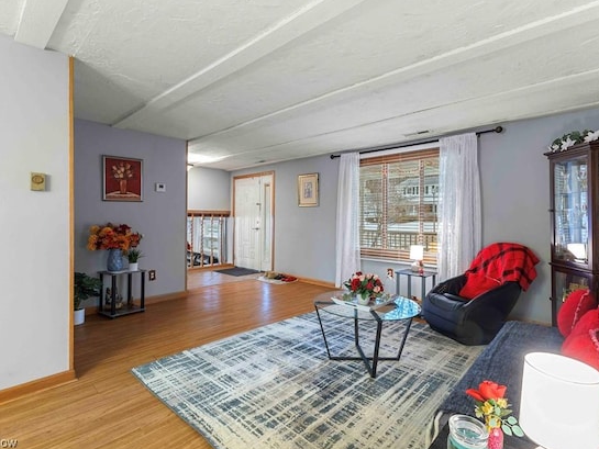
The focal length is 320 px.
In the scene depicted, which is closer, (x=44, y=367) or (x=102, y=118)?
(x=44, y=367)

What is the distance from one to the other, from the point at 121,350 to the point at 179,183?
2.52 meters

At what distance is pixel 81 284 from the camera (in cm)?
344

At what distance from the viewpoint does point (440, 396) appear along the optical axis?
2.11 meters

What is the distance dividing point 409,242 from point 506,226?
4.15 ft

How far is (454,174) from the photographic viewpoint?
392cm

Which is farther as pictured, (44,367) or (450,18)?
(44,367)

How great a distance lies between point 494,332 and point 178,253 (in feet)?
13.3

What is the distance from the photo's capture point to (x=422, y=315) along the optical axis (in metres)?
3.47

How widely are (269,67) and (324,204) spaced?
339 cm

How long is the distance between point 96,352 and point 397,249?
12.4 feet

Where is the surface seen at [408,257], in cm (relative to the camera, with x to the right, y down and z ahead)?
(157, 47, 460)

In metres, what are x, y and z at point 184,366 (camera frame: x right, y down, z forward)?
(-0.91, 1.12, 2.57)

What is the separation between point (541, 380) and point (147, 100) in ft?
11.6

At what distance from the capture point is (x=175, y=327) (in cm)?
347

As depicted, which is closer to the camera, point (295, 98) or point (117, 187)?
point (295, 98)

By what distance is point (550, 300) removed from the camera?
3.34m

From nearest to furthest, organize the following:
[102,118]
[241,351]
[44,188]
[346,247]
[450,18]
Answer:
[450,18] → [44,188] → [241,351] → [102,118] → [346,247]

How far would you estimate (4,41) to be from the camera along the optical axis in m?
2.08

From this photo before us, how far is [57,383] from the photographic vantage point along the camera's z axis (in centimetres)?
230

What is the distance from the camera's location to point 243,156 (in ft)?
18.9

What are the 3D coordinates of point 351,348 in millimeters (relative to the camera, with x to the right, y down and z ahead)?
(464, 1105, 2862)

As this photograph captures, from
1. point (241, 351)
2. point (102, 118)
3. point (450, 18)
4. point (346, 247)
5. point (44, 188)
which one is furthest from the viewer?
point (346, 247)
